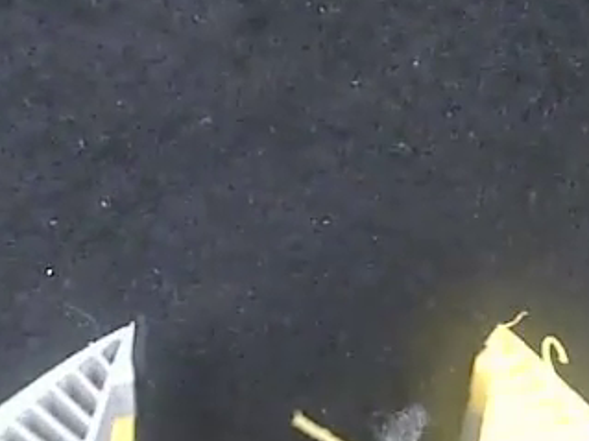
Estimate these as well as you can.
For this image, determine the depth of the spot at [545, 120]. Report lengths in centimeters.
~18 cm
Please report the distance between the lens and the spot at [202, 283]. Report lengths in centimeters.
~16 cm
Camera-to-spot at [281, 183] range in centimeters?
~16 cm
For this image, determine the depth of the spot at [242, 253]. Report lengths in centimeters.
~16 cm
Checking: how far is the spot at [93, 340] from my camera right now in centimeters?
~15 cm
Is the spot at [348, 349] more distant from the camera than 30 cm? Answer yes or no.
no
